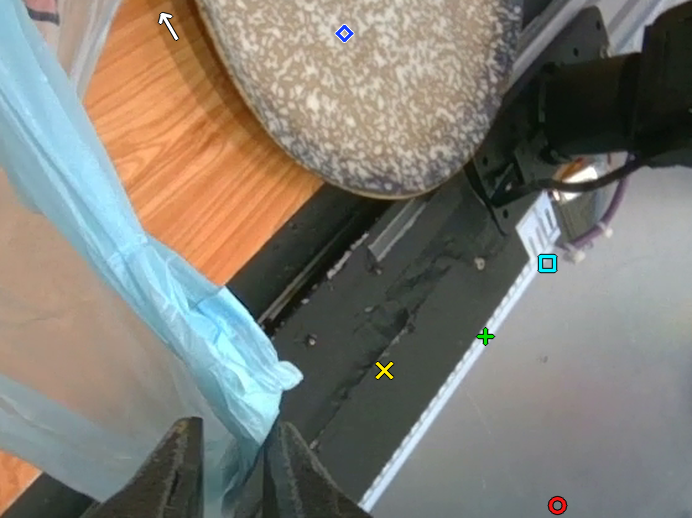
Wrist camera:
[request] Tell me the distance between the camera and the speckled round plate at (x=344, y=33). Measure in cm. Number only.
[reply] 43.8
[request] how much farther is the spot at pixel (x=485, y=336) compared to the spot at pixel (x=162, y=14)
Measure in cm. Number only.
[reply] 18.3
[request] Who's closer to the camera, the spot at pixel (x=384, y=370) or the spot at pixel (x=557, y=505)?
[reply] spot at pixel (x=384, y=370)
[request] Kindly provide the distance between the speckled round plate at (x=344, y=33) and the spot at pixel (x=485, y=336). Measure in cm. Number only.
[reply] 22.1
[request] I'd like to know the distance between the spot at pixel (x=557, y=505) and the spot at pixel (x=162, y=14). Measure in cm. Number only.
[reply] 46.1
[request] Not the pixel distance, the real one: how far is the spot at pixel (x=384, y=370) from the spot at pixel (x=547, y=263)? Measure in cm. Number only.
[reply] 19.0
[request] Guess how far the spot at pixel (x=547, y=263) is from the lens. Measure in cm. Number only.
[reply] 60.1
